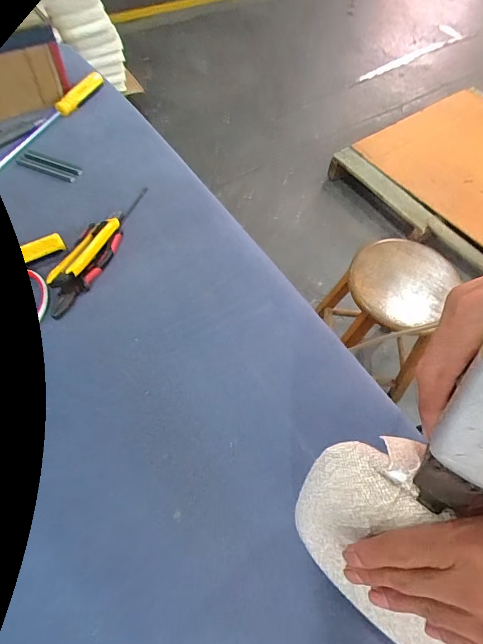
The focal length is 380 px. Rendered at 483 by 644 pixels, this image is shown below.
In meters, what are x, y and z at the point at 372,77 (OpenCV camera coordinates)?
(0.770, -1.436, 2.240)

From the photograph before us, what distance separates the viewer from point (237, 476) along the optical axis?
15.99 inches

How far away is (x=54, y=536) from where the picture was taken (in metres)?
0.379

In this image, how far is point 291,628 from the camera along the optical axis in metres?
0.347

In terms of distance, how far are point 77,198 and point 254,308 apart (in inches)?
13.23

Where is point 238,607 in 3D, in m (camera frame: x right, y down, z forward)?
(-0.002, 0.264, 0.352)

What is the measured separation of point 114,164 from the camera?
25.46 inches

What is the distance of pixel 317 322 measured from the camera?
518 mm

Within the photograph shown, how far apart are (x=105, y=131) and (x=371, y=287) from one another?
663mm

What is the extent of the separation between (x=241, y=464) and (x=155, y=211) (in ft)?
1.314

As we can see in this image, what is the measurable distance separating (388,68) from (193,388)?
260.7cm

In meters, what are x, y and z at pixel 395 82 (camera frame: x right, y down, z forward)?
(0.896, -1.391, 2.210)

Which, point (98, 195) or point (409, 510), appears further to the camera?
point (98, 195)

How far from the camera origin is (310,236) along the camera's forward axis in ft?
5.284

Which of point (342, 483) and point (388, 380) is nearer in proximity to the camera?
point (342, 483)

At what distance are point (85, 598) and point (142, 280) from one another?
359 millimetres

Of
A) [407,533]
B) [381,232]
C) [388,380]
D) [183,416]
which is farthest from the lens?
[381,232]

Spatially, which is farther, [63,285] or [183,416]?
[63,285]

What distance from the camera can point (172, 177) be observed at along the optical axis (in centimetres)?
63.9

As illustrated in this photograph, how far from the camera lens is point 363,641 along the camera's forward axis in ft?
1.117

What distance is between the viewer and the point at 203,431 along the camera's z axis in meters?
0.435

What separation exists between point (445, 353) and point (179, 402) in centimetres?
31.3

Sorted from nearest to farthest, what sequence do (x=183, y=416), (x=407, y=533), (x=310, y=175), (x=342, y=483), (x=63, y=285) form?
1. (x=407, y=533)
2. (x=342, y=483)
3. (x=183, y=416)
4. (x=63, y=285)
5. (x=310, y=175)
